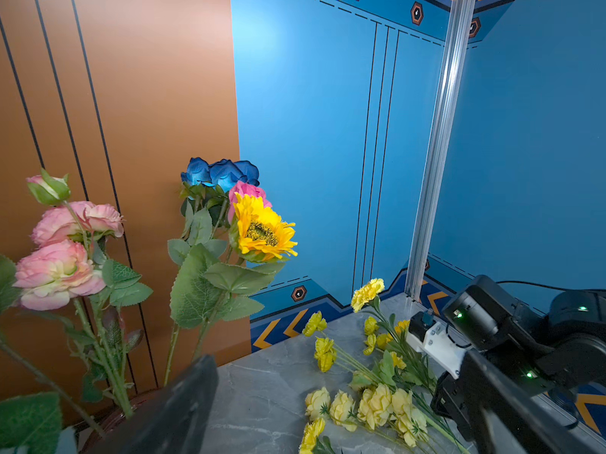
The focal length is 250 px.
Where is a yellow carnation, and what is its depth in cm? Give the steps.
Pixel: (319, 398)
Opposite edges: (306, 410), (329, 396)
Apparent size = √((329 − 306)² + (410 − 396)²) = 27 px
Real size ≈ 5.0 cm
Depth = focal length × real size / apparent size = 250 × 5.0 / 27 = 46.3 cm
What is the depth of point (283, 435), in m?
0.478
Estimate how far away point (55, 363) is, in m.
0.445
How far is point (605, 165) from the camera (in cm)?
50.2
